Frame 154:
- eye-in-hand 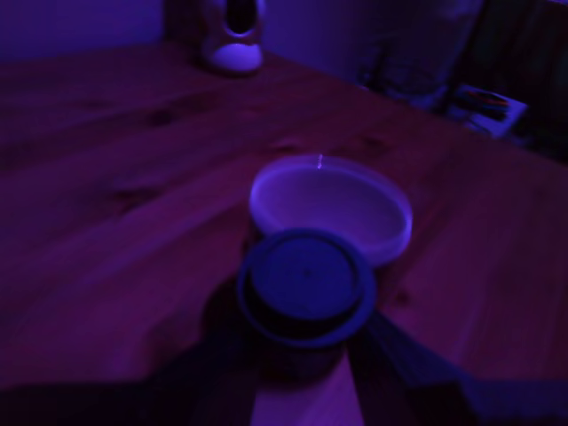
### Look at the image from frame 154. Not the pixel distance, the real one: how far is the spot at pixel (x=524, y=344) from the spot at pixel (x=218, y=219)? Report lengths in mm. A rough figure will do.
Approximately 223 mm

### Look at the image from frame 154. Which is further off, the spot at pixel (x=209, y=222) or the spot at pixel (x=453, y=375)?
The spot at pixel (x=209, y=222)

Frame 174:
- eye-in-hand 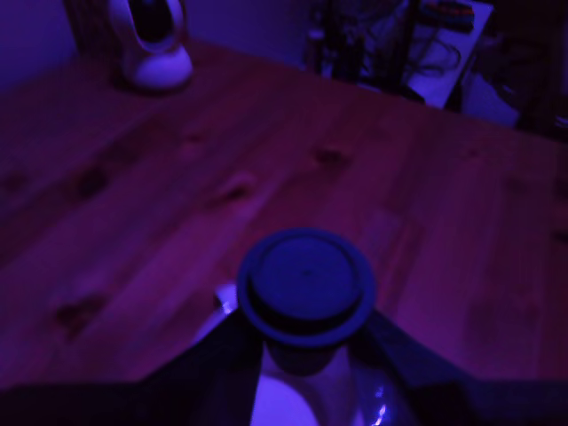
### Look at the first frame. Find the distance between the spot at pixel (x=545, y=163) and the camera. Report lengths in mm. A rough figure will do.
Approximately 480 mm

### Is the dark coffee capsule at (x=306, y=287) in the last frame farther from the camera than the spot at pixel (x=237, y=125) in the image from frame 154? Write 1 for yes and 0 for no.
0

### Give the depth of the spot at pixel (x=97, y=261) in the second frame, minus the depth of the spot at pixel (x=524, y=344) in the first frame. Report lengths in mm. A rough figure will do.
64 mm

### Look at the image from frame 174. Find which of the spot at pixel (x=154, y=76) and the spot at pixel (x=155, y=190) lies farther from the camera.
The spot at pixel (x=154, y=76)

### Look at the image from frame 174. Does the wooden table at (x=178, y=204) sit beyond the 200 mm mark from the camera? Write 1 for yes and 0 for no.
1

